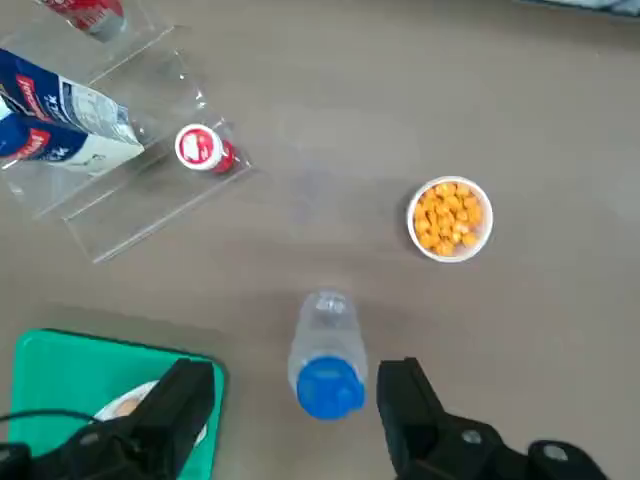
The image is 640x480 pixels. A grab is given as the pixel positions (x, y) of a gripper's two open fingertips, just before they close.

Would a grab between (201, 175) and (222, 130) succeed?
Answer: Yes

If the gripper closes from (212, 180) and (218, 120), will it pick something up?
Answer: Yes

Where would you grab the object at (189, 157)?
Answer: [[198, 177], [213, 121]]

